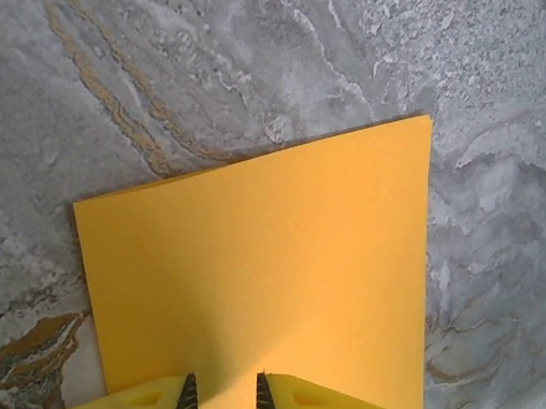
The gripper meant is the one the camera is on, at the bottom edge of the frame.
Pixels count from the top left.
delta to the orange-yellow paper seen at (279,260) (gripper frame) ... right by 0.011 meters, then up by 0.019 meters, then forward by 0.020 meters
